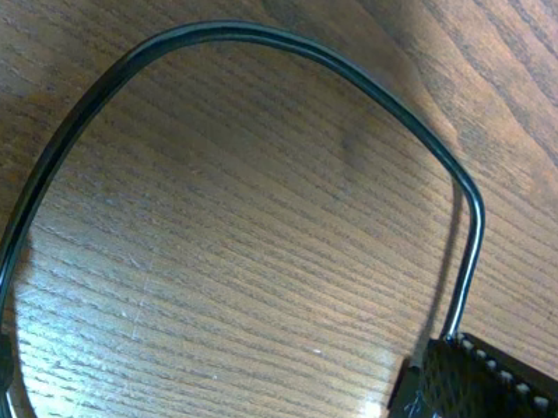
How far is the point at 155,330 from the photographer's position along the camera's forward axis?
0.415 ft

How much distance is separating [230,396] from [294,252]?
0.165ft

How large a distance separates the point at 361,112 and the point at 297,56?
2.8 centimetres

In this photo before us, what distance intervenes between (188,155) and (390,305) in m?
0.093

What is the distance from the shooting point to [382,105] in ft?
0.474

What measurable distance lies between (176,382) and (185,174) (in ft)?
0.207

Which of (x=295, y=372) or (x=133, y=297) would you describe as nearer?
(x=133, y=297)

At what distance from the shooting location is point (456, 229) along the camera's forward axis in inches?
6.82

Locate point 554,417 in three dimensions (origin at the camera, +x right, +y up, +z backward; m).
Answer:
(0.039, -0.030, -0.071)

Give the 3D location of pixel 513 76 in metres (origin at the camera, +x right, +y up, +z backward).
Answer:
(0.081, 0.047, -0.168)

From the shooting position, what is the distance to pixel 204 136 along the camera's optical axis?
12.0 cm

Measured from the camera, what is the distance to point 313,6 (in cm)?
12.7

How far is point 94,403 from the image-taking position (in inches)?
4.83

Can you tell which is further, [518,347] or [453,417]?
[518,347]

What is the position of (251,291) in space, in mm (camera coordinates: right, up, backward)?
(-9, -25, -138)

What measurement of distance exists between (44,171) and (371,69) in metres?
0.098

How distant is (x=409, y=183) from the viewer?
0.157 m

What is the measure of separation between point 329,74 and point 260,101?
23 mm

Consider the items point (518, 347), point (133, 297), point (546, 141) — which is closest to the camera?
point (133, 297)

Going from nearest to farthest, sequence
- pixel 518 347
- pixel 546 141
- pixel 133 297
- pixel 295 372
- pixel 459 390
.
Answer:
pixel 459 390, pixel 133 297, pixel 295 372, pixel 546 141, pixel 518 347

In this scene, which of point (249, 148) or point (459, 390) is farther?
point (249, 148)

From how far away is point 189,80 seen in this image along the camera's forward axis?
11.5 centimetres

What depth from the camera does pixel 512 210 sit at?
18.5cm
